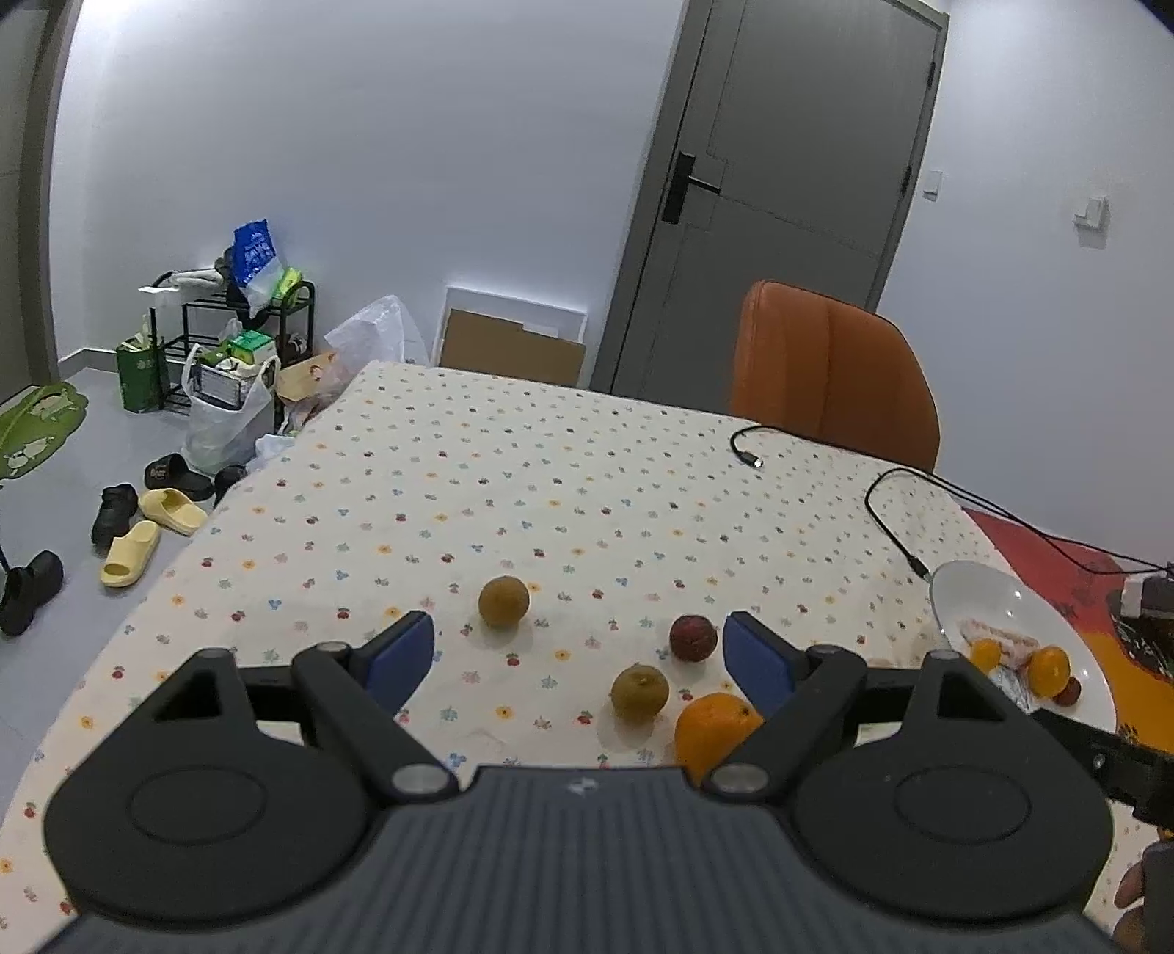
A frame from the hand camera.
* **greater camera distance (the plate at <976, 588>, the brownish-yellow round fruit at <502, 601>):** plate
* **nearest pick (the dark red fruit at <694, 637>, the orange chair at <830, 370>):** dark red fruit
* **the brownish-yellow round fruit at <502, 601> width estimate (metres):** 0.026
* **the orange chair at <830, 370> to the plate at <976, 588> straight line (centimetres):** 48.2
